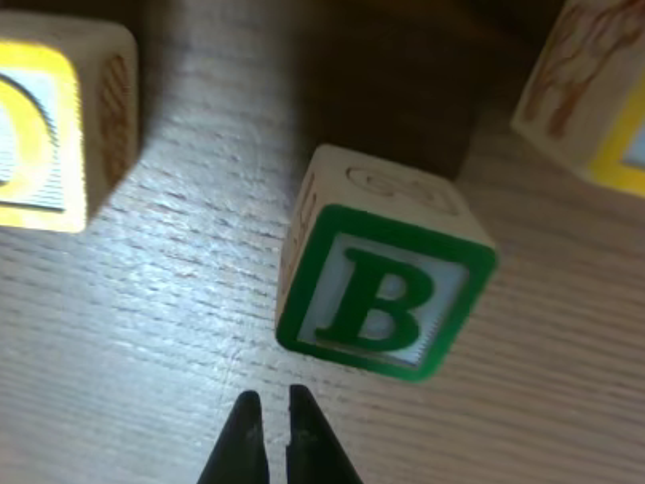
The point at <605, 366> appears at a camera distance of 13.5 centimeters.
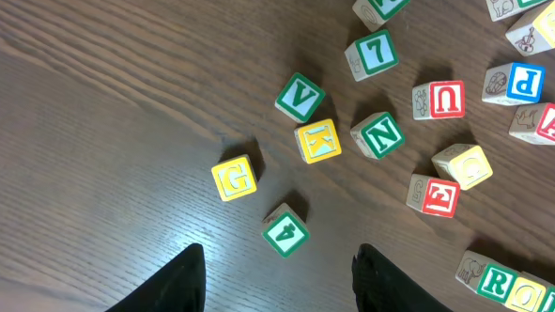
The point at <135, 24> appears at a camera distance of 26.4 centimeters.
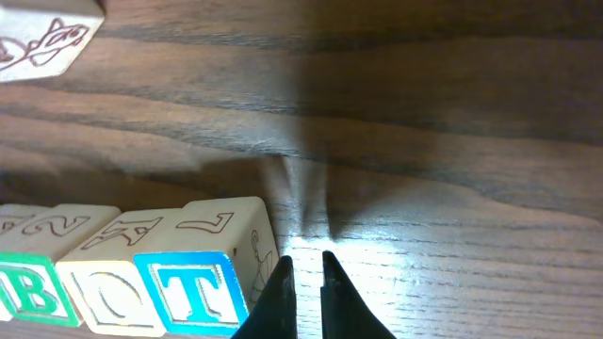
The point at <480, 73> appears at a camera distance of 7.7 centimeters.
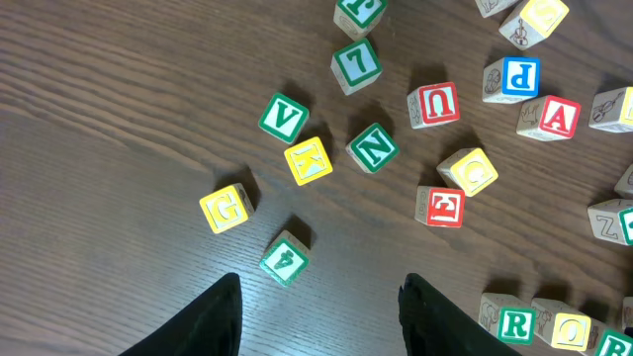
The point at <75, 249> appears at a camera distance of 27.7 centimeters.
